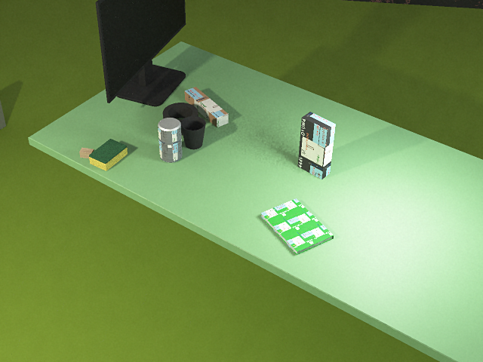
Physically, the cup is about 0.1 m in length.
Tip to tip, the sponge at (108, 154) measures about 0.1 m.
